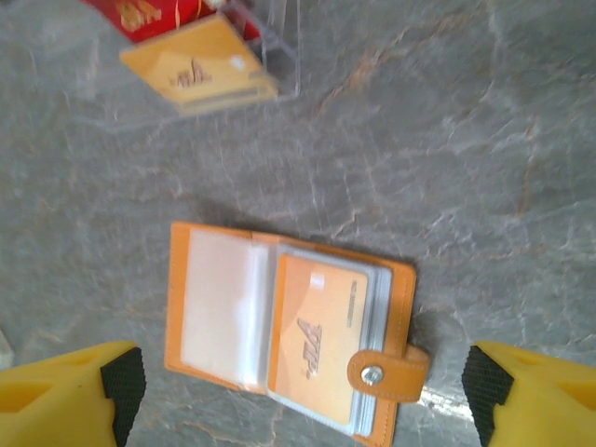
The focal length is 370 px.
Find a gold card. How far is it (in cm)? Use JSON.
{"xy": [319, 297], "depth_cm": 19.7}
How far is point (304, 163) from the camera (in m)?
0.210
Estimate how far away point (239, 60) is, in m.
0.193
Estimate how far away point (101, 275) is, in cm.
33.9
